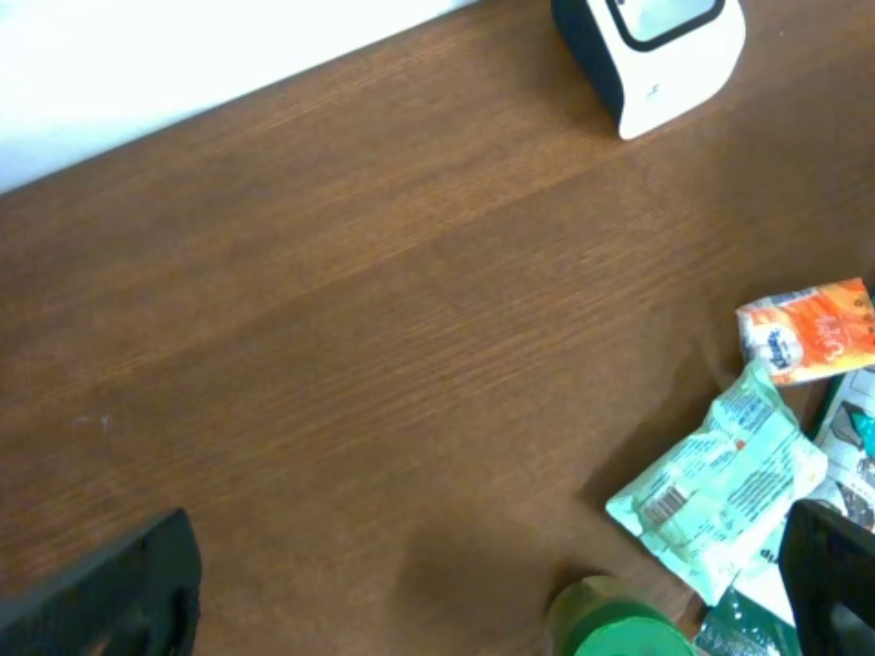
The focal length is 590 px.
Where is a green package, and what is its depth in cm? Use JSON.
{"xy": [704, 503], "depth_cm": 34.0}
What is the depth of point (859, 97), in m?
0.422
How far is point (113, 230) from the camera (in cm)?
39.1
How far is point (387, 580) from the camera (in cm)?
35.6
